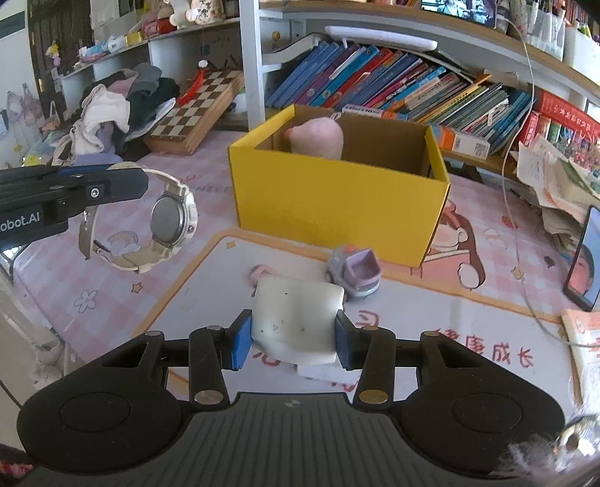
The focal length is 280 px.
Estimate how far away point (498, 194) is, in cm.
44.8
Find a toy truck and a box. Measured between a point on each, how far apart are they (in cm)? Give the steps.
Toy truck: at (354, 275), depth ≈ 25.6 cm
Box: at (338, 210), depth ≈ 29.4 cm
Offset across the image ≈ 6.7 cm
Depth offset = 29.4 - 25.6 = 3.8 cm
Distance = sqrt(offset across the image^2 + depth offset^2) = sqrt(6.7^2 + 3.8^2) = 7.7 cm
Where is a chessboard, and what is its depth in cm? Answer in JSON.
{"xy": [195, 112], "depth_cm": 55.5}
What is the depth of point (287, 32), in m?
0.642
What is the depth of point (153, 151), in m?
0.589
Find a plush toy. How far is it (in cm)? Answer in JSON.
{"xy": [317, 139], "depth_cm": 37.6}
